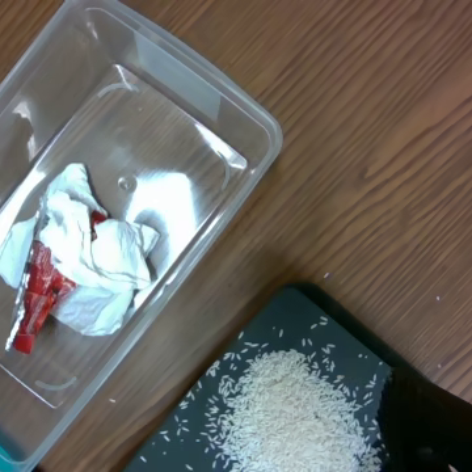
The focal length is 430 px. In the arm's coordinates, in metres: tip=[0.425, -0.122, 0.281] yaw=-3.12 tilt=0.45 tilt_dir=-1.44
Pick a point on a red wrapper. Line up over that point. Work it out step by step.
Red wrapper: pixel (38, 289)
Going straight down, the gripper lands at: (193, 280)
Error right in the picture ≈ -0.129 m
Error up in the picture ≈ -0.006 m
Picture right, in the arm's axes = (cos(yaw), sin(yaw)) = (cos(-3.12), sin(-3.12)) = (-1.000, -0.022)
Picture up, in the arm's axes = (-sin(yaw), cos(yaw)) = (0.022, -1.000)
Move = error right × picture right + error up × picture up = -0.129 × (-1.000, -0.022) + (-0.006) × (0.022, -1.000) = (0.129, 0.009) m
Target = tip + move = (0.425, -0.122) + (0.129, 0.009) = (0.554, -0.113) m
Distance to move = √(0.129² + 0.009²) = 0.129 m
Lined up to begin with (within 0.02 m)? 0.129 ≥ 0.02, so no
